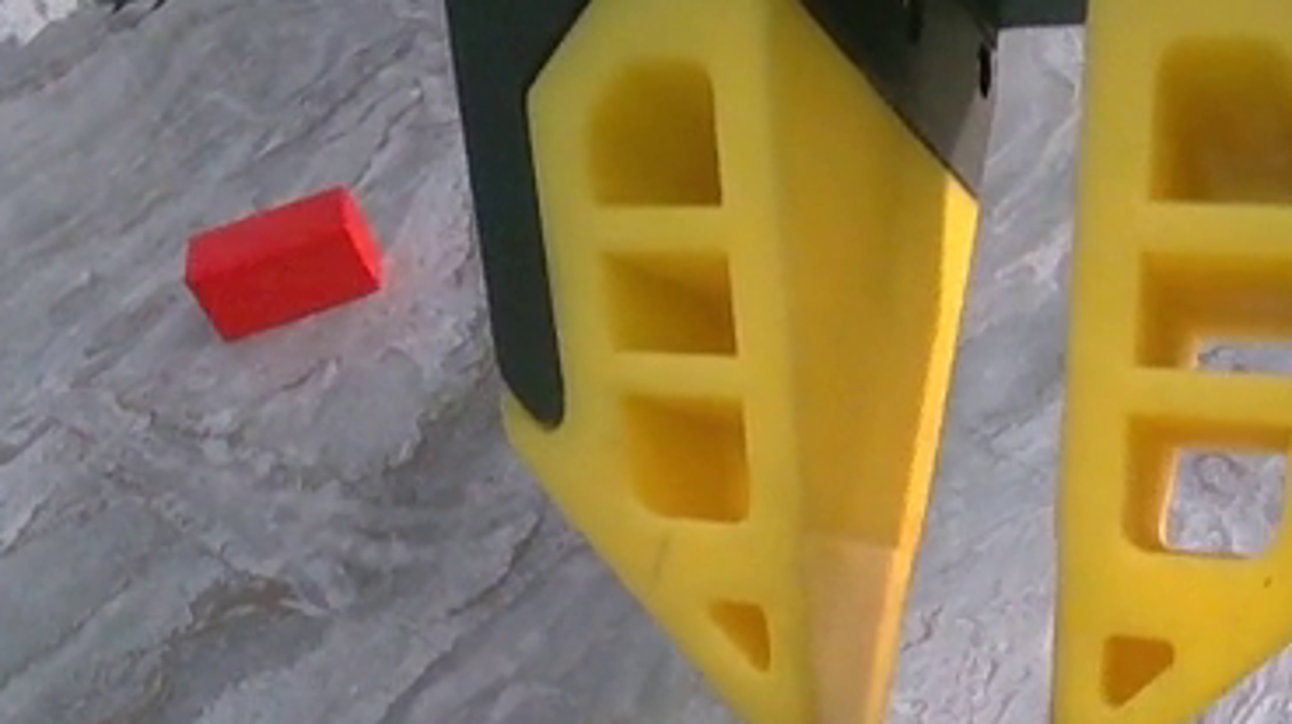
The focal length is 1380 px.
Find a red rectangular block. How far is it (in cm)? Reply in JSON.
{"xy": [281, 264], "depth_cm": 48.1}
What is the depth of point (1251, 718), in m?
0.310
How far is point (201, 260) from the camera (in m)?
0.479
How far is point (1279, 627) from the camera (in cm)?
9.3
